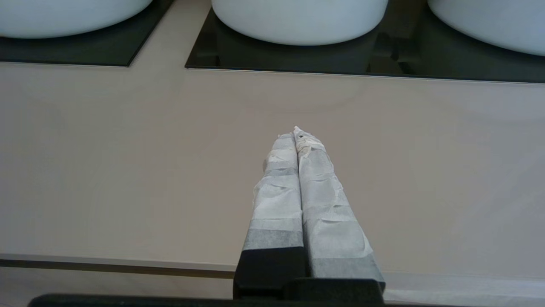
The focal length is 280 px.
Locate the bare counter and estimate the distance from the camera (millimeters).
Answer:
[128,170], 276 millimeters

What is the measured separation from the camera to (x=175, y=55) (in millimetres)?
406

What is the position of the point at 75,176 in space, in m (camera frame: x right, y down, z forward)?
(-0.199, 0.022, 0.272)

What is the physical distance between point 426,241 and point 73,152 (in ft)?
1.171

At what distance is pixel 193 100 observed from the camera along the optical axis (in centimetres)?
34.1

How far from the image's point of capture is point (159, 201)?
253 millimetres

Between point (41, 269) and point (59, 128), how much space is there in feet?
0.548

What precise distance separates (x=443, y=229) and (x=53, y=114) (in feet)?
1.441

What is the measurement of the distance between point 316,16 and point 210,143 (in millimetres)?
235

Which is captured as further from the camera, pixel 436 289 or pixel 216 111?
pixel 216 111

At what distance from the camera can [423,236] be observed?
0.759 feet

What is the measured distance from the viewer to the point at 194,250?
22.4cm

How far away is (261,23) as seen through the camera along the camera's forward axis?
398 mm

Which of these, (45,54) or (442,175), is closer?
(442,175)

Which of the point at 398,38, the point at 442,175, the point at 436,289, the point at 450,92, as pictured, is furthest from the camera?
the point at 398,38

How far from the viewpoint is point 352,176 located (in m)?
0.270

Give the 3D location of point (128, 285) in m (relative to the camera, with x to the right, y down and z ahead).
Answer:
(-0.112, 0.101, 0.209)

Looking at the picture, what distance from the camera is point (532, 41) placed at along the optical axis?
0.381m
